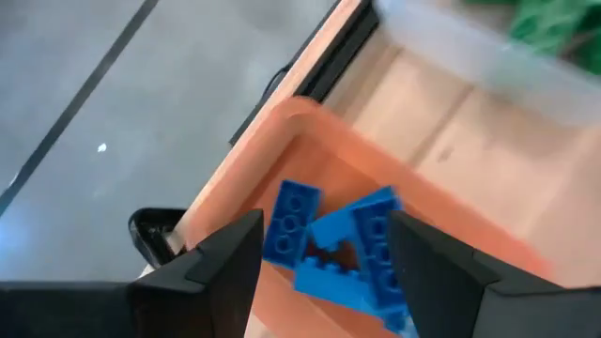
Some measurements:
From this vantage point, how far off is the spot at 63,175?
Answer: 4.7 ft.
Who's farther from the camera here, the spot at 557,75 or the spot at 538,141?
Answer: The spot at 538,141.
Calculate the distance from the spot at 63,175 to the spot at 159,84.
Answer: 2.1 ft.
